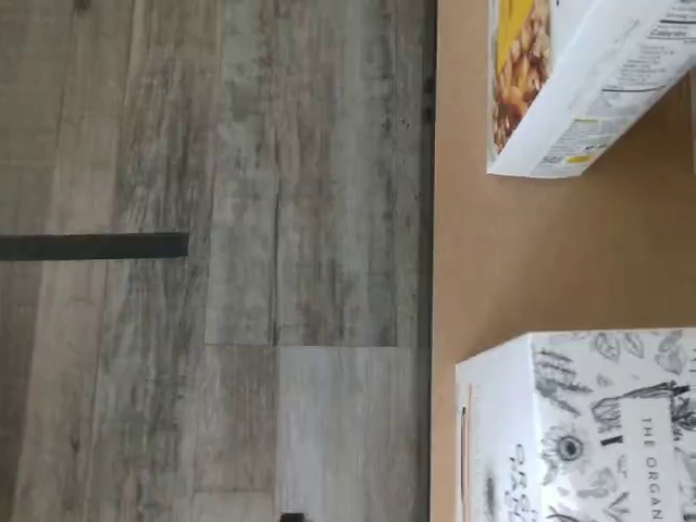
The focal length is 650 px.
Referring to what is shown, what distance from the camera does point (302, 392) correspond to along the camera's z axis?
0.453m

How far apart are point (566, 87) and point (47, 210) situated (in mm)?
371

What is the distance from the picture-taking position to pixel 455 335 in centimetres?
38.9

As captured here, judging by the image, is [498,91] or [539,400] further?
[498,91]

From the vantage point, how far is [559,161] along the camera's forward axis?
0.373m

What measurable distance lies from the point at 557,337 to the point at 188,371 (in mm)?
310

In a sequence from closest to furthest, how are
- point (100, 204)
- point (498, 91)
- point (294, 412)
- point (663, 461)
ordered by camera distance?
point (663, 461)
point (498, 91)
point (294, 412)
point (100, 204)

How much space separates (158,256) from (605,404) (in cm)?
35.3

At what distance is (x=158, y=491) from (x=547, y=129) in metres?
0.333

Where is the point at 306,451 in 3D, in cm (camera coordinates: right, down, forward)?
(-3.5, 12.1, 44.5)

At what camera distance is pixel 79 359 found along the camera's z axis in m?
0.457

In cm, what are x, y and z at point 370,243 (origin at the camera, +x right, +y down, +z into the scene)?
(1.0, -2.2, 47.6)

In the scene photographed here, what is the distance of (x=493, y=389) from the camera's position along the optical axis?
0.265m

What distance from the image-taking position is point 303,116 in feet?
1.623

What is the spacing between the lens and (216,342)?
45.9 cm

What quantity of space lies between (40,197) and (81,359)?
0.124 m

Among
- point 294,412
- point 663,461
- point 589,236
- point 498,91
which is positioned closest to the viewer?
point 663,461

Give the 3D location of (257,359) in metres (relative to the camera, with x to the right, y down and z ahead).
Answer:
(-0.070, 0.060, 0.457)

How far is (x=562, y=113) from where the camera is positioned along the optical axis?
312 millimetres

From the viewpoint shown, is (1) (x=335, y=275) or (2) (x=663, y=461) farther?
(1) (x=335, y=275)

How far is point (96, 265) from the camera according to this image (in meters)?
0.471

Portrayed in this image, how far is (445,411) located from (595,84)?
194 millimetres

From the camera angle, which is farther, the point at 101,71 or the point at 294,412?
the point at 101,71
